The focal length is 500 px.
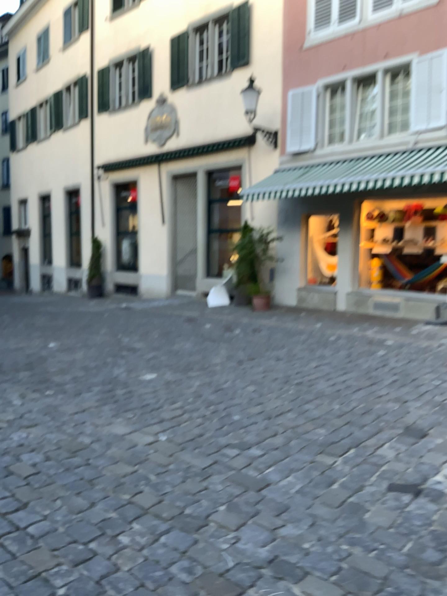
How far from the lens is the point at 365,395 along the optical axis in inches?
173

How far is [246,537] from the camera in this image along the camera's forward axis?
2.22m

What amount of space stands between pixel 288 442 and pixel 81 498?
4.61 ft

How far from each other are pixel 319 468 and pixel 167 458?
0.90m

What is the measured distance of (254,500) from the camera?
8.38 feet

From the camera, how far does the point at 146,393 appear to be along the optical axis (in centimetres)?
434

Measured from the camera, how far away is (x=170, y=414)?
3824 mm

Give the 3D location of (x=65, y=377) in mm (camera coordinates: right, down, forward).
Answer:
(-1486, 809, 4734)

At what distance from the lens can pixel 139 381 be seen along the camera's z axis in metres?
4.69

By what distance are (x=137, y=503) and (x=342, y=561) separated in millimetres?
1006

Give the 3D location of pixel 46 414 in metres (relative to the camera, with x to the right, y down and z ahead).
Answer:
(-1.30, 0.91, 3.70)

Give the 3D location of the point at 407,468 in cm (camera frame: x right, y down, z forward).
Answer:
(109, 104, 297)

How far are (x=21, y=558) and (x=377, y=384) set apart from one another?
11.8 feet

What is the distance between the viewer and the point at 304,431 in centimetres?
355

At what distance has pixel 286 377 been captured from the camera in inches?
196

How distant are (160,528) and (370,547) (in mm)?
929

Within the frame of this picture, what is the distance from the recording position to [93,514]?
2.36 meters
